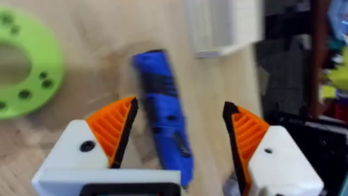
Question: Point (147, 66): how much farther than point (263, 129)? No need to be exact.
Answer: 7 cm

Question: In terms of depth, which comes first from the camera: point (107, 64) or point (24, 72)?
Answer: Point (24, 72)

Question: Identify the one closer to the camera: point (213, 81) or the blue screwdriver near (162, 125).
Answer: The blue screwdriver near (162, 125)

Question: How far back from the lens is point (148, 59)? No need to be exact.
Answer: 23 cm

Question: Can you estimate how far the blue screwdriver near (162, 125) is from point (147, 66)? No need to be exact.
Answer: 8 cm

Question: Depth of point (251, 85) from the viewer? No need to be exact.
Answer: 44 cm

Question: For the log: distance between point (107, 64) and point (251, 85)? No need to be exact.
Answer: 33 cm

